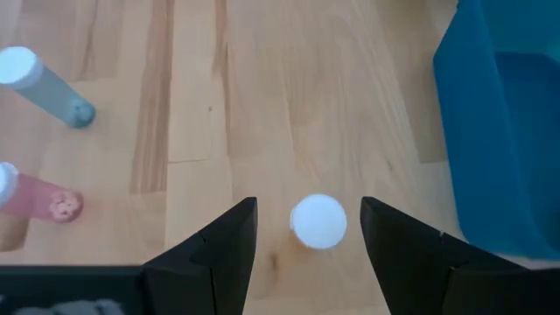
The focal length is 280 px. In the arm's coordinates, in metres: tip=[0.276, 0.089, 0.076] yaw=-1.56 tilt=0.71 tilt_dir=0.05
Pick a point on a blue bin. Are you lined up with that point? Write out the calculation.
Blue bin: pixel (514, 96)
Going straight down, the gripper lands at: (305, 217)
Error right in the image ~ 0.175 m
Error up in the image ~ 0.107 m
Image right, in the arm's axes = (cos(yaw), sin(yaw)) = (cos(-1.56), sin(-1.56)) = (0.011, -1.000)
Image up, in the arm's axes = (-sin(yaw), cos(yaw)) = (1.000, 0.011)
Move = error right * image right + error up * image up = 0.175 * (0.011, -1.000) + 0.107 * (1.000, 0.011) = (0.109, -0.174) m
Goal = tip + move = (0.276, 0.089) + (0.109, -0.174) = (0.385, -0.085) m
Length of the move = sqrt(0.109**2 + (-0.174)**2) = 0.205 m
Lined up (within 0.02 m)? 0.205 >= 0.02, so no
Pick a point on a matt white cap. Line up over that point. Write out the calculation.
Matt white cap: pixel (9, 171)
Going straight down, the gripper lands at: (305, 217)
Error right in the image ~ -0.153 m
Error up in the image ~ 0.024 m
Image right, in the arm's axes = (cos(yaw), sin(yaw)) = (cos(-1.56), sin(-1.56)) = (0.011, -1.000)
Image up, in the arm's axes = (-sin(yaw), cos(yaw)) = (1.000, 0.011)
Move = error right * image right + error up * image up = -0.153 * (0.011, -1.000) + 0.024 * (1.000, 0.011) = (0.022, 0.153) m
Goal = tip + move = (0.276, 0.089) + (0.022, 0.153) = (0.298, 0.242) m
Length of the move = sqrt(0.022**2 + 0.153**2) = 0.155 m
Already lined up (within 0.02 m)? 0.155 >= 0.02, so no
